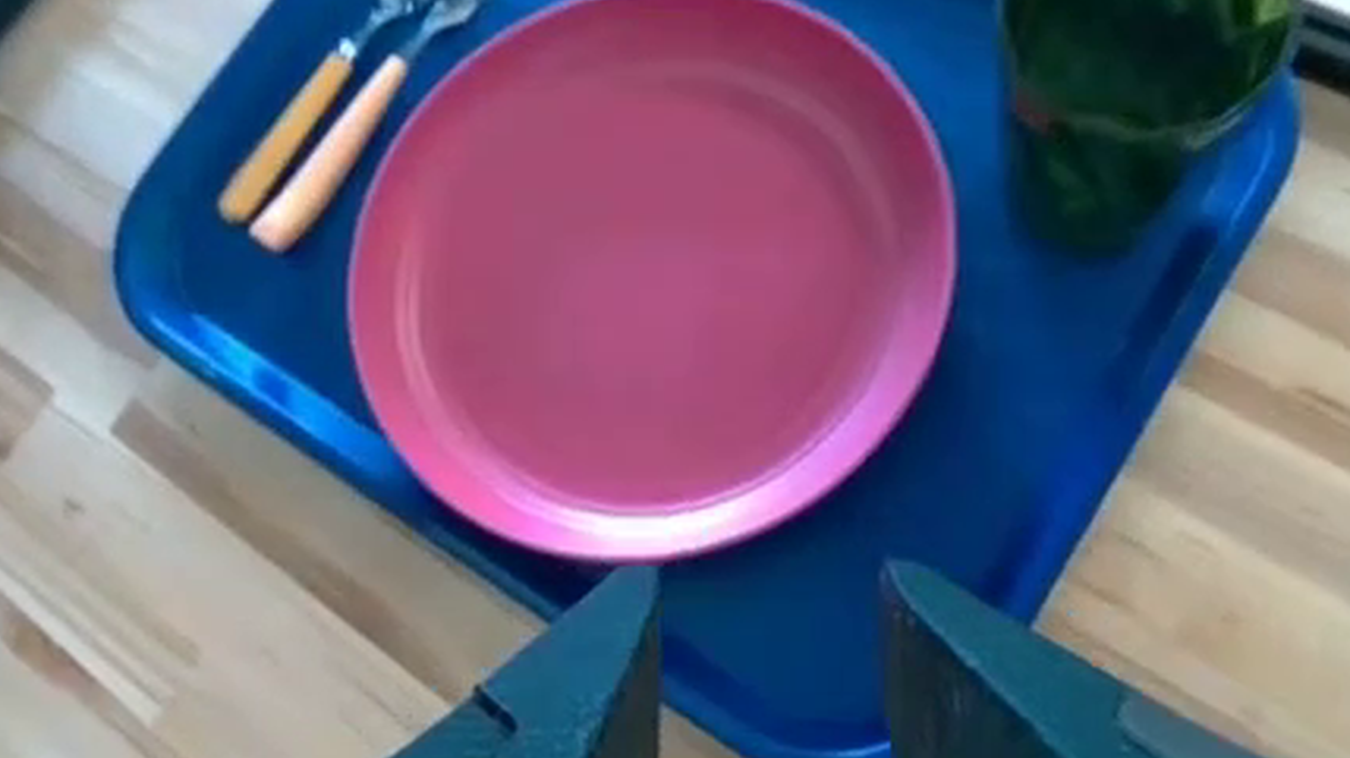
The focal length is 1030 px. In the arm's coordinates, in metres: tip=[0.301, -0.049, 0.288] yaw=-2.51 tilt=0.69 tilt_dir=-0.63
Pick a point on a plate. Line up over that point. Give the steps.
Plate: pixel (649, 259)
Where the gripper would land: (908, 695)
Error right in the image: about -0.098 m
Error up in the image: about 0.183 m
Image right, in the arm's axes = (cos(yaw), sin(yaw)) = (cos(-2.51), sin(-2.51)) = (-0.807, -0.590)
Image up, in the arm's axes = (-sin(yaw), cos(yaw)) = (0.590, -0.807)
Move = error right * image right + error up * image up = -0.098 * (-0.807, -0.590) + 0.183 * (0.590, -0.807) = (0.187, -0.090) m
Target = tip + move = (0.301, -0.049) + (0.187, -0.090) = (0.488, -0.139) m
Distance to move = sqrt(0.187^2 + (-0.090)^2) = 0.208 m
Already lined up (within 0.02 m)? 0.208 >= 0.02, so no
